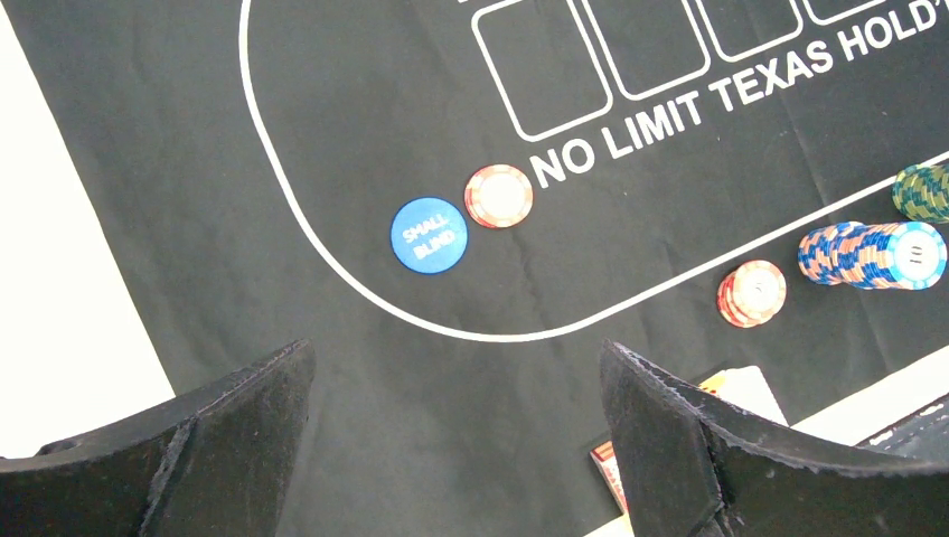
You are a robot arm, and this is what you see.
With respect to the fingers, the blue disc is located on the left.
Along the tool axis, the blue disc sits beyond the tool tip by 14 cm.
